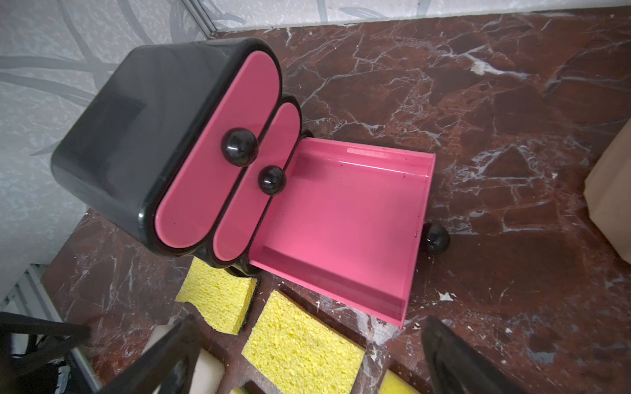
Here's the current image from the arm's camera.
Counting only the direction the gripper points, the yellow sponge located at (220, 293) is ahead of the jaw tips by 145 mm.
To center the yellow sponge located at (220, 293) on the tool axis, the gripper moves 117 mm to the left and 145 mm down.
